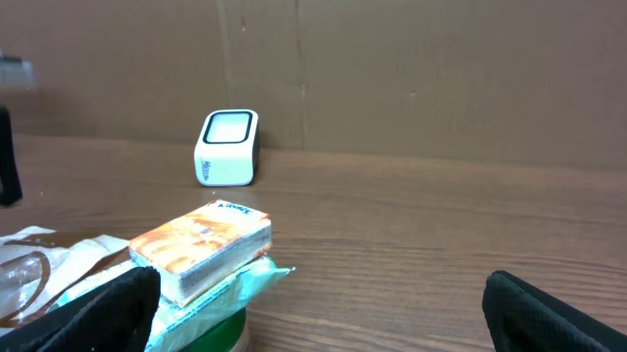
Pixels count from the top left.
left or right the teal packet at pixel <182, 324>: Left.
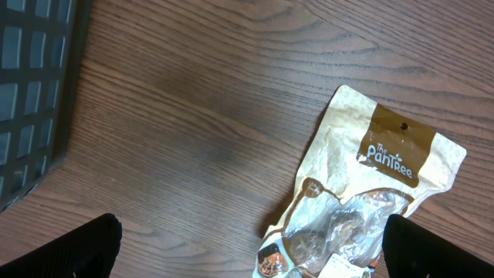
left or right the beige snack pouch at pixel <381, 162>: Right.
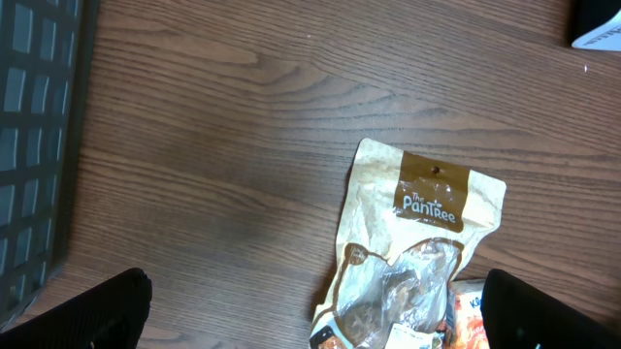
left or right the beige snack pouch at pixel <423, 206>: Right.
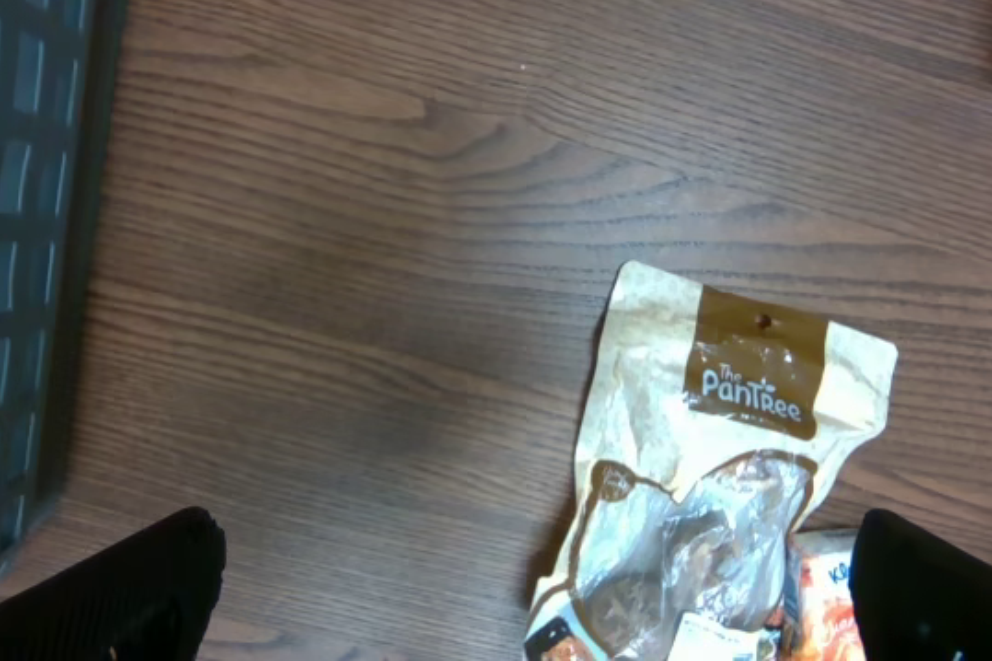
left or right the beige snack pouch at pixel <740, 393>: Right.
